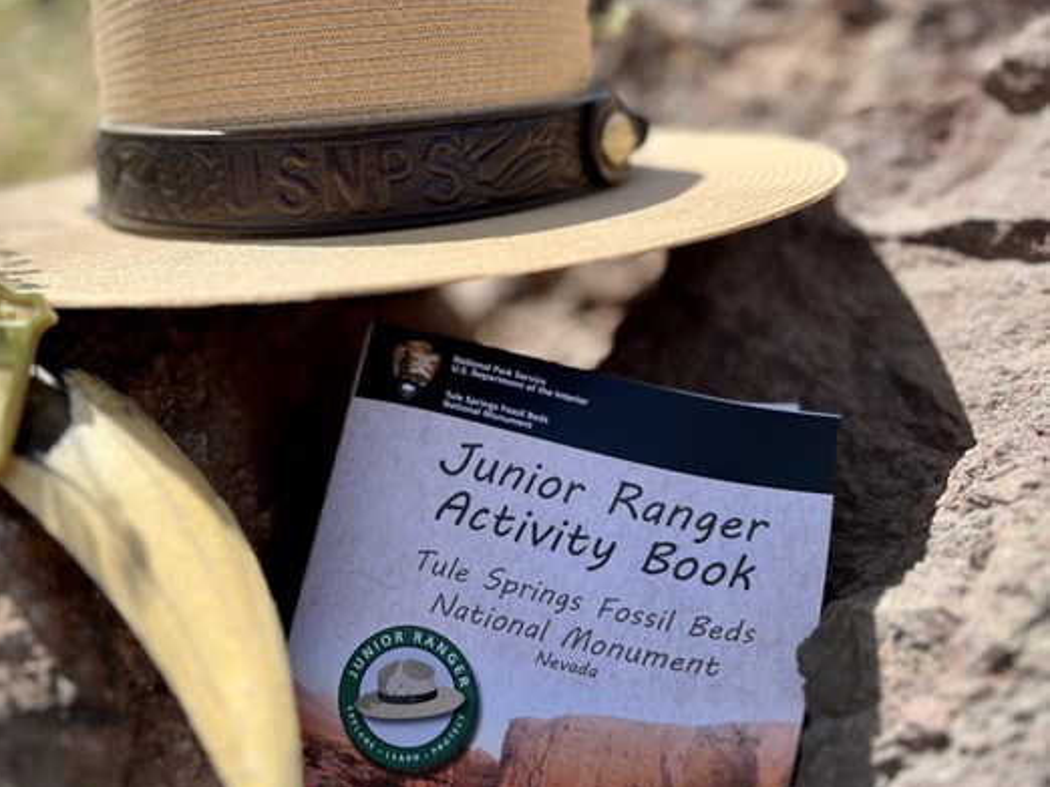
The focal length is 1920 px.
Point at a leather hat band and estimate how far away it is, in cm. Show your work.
Position in the image: (363, 172)
Endpoints: (101, 192), (640, 143)
Span in the image = sqrt((640 - 101)^2 + (192 - 143)^2) = 541 px
Real span: about 18.1 cm
Distance from the camera = focal length * real span / span in the image = 1920 * 18.1 / 541 = 64.2 cm
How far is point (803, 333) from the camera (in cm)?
76.9
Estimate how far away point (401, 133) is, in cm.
62.9
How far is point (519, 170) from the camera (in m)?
0.653
